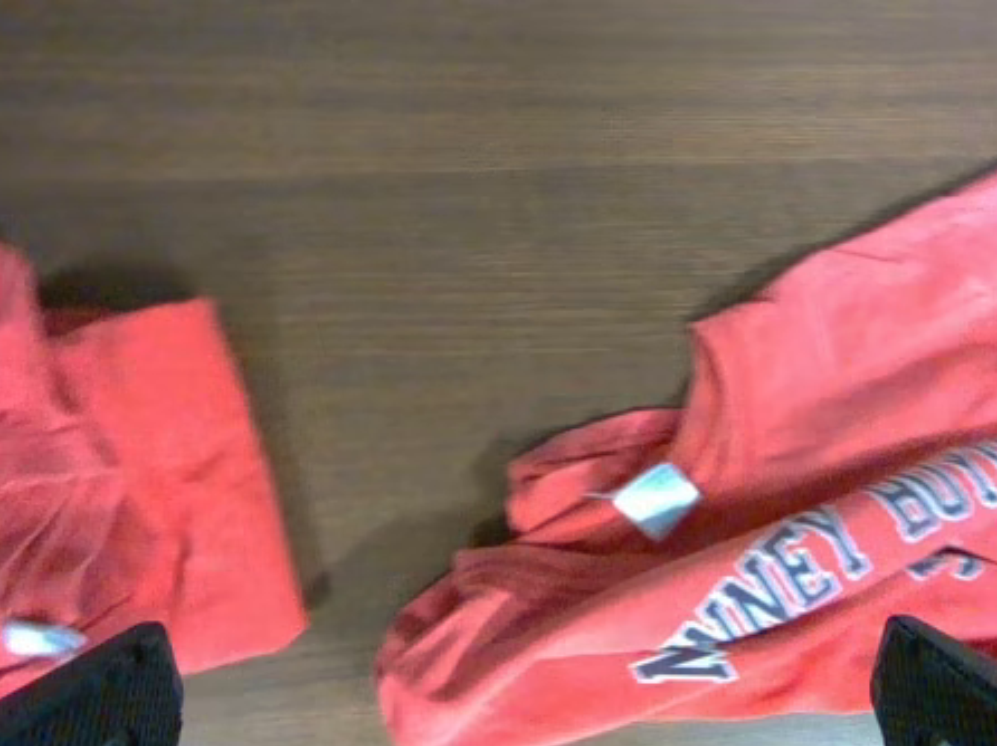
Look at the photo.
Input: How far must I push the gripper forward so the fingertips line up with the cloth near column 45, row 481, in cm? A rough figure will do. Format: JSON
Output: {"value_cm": 20}
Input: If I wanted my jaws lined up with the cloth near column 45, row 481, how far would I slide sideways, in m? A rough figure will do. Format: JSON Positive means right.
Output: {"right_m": -0.22}
